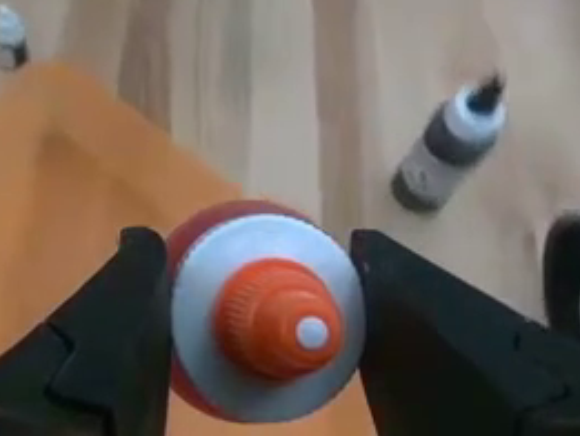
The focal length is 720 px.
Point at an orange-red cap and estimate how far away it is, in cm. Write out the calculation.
Pixel: (274, 308)
Opposite edges: (247, 264), (302, 374)
Apparent span = √((302 - 247)² + (374 - 264)²) = 123 px
Actual span ≈ 1.5 cm
Distance from the camera = focal length · actual span / apparent span = 720 · 1.5 / 123 = 8.8 cm
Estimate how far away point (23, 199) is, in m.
0.423
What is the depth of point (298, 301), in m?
0.086
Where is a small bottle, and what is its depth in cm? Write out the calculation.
Pixel: (458, 139)
Opposite edges: (429, 122), (476, 162)
Apparent span = √((476 - 429)² + (162 - 122)²) = 62 px
Actual span ≈ 3.2 cm
Distance from the camera = focal length · actual span / apparent span = 720 · 3.2 / 62 = 37.2 cm
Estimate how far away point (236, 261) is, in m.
0.093
